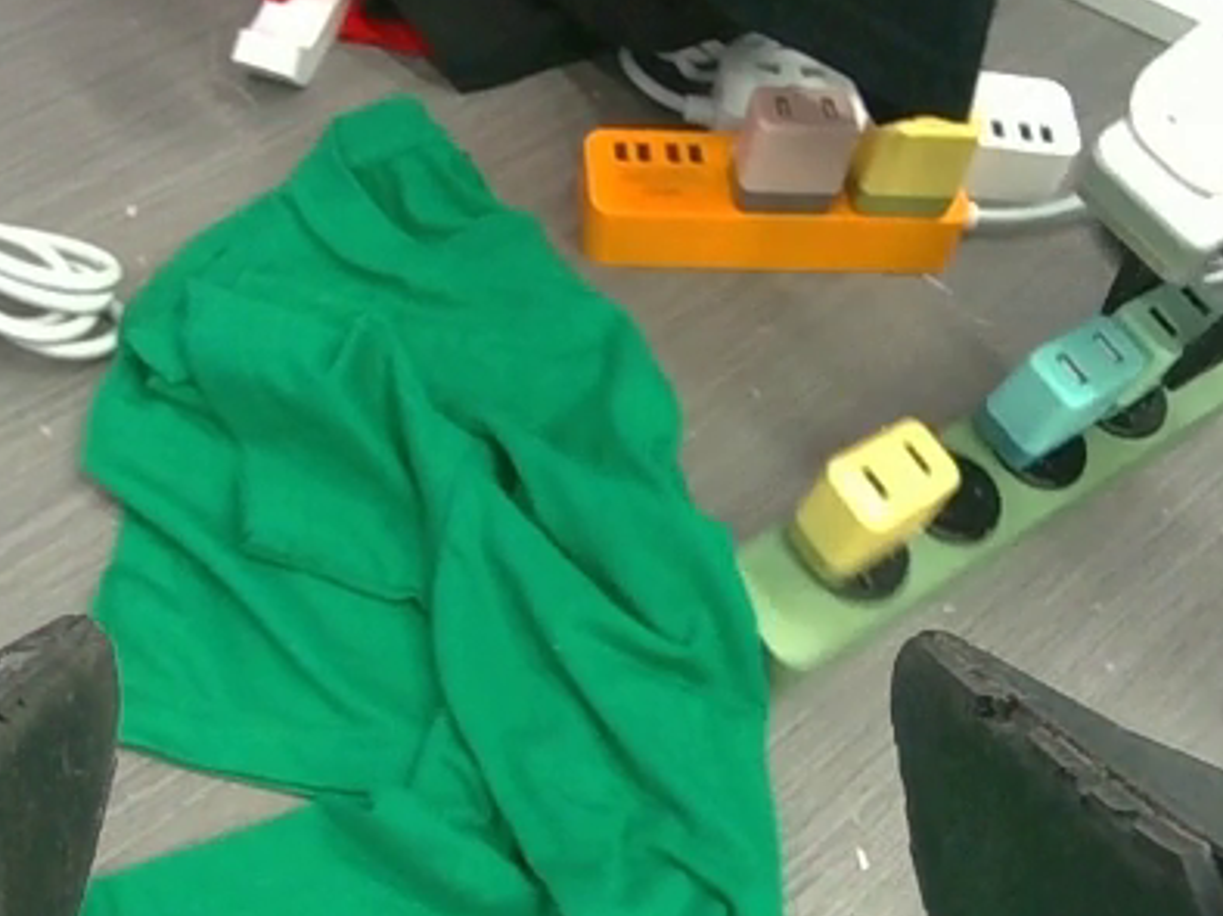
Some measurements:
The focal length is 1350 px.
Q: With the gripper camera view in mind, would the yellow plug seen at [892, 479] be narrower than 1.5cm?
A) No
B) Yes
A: A
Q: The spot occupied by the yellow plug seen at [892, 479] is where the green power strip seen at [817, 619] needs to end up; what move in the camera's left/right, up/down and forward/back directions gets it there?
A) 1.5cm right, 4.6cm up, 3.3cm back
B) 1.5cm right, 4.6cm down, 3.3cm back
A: A
